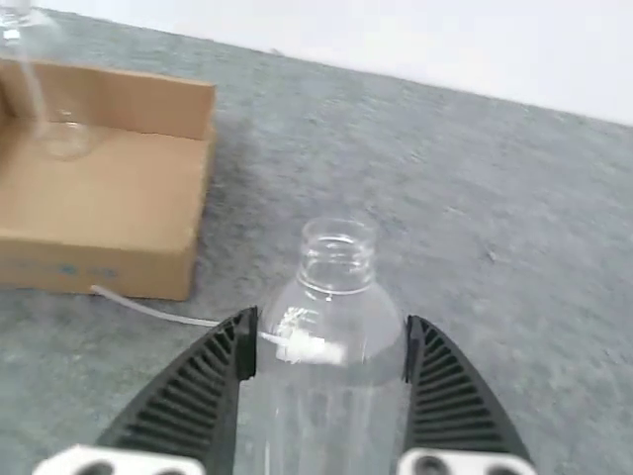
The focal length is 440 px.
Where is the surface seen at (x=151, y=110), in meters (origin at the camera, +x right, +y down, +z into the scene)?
(-0.131, -0.096, 0.336)

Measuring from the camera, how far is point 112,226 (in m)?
0.29

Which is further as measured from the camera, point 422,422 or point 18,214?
point 18,214

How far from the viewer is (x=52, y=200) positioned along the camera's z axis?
299 millimetres

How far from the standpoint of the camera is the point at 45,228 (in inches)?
11.18

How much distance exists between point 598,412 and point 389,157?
0.774ft

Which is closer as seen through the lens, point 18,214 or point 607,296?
point 18,214

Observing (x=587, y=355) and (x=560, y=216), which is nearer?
(x=587, y=355)

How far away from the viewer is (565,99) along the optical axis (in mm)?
464

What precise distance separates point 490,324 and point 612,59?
1.026ft

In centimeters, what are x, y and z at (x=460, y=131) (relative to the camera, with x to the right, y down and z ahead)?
(12.6, -10.0, 41.8)

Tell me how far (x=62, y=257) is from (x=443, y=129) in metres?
0.33

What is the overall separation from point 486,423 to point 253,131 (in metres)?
0.33

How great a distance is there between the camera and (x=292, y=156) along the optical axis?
1.189 feet

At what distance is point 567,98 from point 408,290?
1.004ft

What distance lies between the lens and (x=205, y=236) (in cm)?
30.5

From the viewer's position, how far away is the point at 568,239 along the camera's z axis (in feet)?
1.18

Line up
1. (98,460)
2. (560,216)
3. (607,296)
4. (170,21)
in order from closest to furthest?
(98,460) < (607,296) < (560,216) < (170,21)

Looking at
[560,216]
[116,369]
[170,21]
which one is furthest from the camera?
[170,21]

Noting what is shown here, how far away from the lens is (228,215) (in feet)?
1.05

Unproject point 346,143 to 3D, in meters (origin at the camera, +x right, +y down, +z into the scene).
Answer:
(0.018, -0.081, 0.382)

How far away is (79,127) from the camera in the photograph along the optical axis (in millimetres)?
330

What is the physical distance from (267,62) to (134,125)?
149mm
